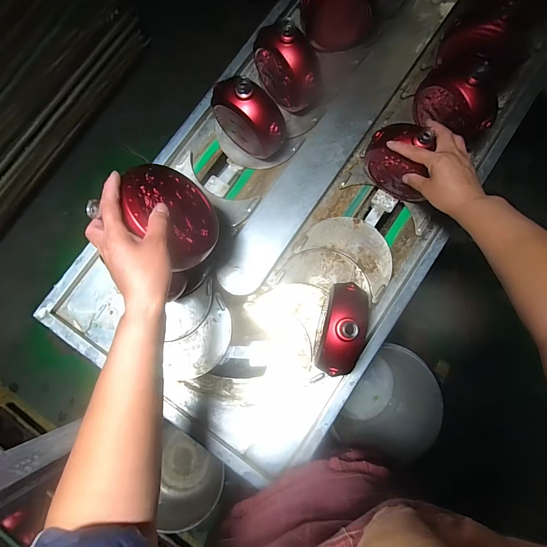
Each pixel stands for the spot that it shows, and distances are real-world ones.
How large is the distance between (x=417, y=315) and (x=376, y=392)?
338 mm

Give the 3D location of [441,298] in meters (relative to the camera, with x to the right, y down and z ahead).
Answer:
(0.603, 0.088, 1.191)

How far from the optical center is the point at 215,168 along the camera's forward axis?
64.8cm

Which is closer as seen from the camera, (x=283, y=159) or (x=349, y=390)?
(x=349, y=390)

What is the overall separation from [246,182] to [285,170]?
0.258ft

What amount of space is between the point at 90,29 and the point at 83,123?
0.315m

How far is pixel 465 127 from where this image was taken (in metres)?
0.522

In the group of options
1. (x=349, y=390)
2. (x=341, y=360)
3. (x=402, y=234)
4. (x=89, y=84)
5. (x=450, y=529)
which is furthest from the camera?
(x=89, y=84)

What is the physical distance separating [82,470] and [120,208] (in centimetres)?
25.0

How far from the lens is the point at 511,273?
339mm

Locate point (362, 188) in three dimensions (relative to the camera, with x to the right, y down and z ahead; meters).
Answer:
(0.168, -0.159, 0.623)

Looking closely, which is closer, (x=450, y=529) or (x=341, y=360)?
(x=450, y=529)

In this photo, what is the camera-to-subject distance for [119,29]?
1170mm

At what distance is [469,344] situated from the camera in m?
1.102

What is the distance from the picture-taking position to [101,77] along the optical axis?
47.28 inches

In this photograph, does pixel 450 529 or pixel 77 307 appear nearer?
pixel 450 529

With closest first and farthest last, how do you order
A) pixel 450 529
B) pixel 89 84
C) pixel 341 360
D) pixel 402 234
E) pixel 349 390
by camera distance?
1. pixel 450 529
2. pixel 341 360
3. pixel 349 390
4. pixel 402 234
5. pixel 89 84

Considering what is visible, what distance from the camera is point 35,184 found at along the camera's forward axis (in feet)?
4.143

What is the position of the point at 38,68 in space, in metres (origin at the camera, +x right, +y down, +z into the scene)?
(-0.741, -0.644, 1.044)

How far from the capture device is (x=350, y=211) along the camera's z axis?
618 mm

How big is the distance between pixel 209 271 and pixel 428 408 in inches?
27.09

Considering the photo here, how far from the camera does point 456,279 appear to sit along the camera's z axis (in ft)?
3.761

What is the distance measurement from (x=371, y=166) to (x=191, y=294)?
0.384m
